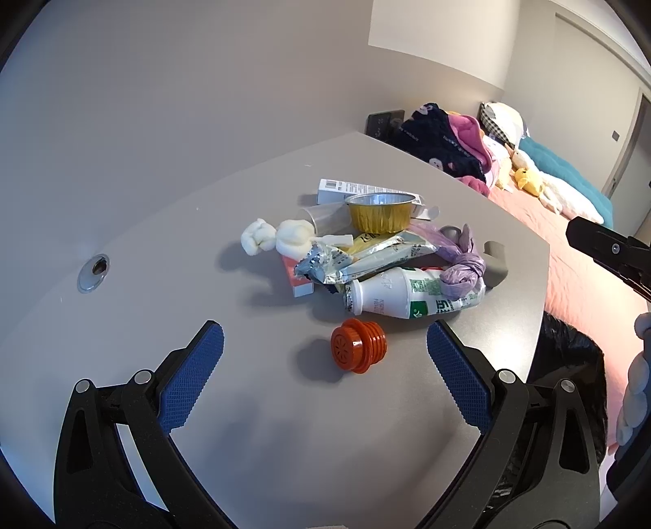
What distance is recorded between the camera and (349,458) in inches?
5.73

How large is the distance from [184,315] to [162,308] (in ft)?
0.098

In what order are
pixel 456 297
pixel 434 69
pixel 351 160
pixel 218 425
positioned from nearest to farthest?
pixel 218 425, pixel 456 297, pixel 351 160, pixel 434 69

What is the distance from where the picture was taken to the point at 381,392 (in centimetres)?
18.4

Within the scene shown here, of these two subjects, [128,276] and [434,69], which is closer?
[128,276]

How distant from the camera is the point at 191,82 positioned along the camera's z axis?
0.738 ft

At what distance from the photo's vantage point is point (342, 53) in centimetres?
35.5

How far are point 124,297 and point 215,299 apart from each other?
0.119m

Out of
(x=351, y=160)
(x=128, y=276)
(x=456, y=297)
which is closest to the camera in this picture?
(x=456, y=297)

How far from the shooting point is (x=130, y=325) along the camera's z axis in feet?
0.633

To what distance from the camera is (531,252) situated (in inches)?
12.41

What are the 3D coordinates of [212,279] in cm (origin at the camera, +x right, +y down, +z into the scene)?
(-11.9, 2.2, 24.3)

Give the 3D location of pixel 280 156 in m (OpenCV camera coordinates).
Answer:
(-0.083, -0.185, 0.423)

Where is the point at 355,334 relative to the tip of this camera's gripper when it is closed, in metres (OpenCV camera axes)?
(0.021, 0.021, 0.048)

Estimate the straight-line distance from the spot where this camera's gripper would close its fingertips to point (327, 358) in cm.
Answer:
8.7

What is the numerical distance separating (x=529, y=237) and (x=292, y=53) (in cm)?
51.0

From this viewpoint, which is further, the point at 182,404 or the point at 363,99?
the point at 363,99

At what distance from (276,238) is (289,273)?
0.116 feet

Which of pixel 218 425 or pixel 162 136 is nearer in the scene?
pixel 218 425

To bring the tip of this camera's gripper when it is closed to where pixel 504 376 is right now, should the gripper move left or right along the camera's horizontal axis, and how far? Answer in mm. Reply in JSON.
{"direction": "right", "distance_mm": 62}

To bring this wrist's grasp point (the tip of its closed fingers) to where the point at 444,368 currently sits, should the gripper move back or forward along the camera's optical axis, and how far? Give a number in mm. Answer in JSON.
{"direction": "back", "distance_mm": 40}

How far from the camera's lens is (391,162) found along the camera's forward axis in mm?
441

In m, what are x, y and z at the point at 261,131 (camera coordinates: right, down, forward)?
(-0.107, -0.208, 0.363)

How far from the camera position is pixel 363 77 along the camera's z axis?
0.435 m

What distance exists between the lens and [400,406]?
0.575ft

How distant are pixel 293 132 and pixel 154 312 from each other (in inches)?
14.53

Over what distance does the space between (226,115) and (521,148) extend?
1.919 metres
